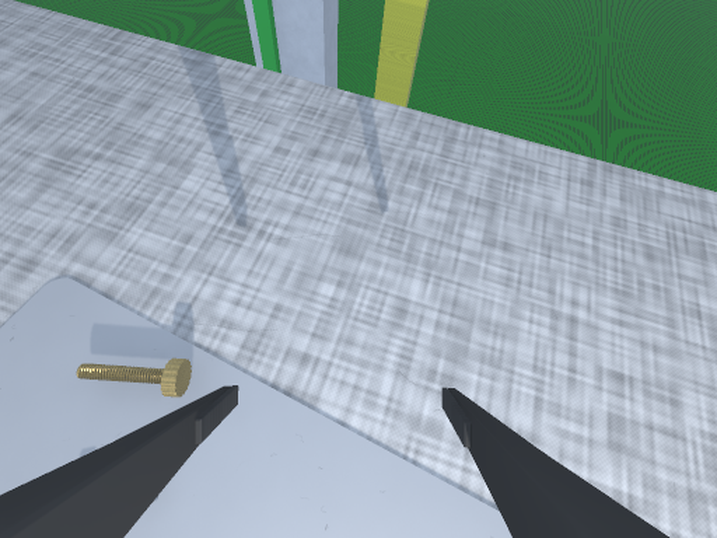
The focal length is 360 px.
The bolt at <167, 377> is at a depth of 180 millimeters.
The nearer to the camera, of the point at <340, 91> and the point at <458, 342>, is the point at <458, 342>.
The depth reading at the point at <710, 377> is 219 millimeters.
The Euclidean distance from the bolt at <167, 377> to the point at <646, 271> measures 307 millimeters.
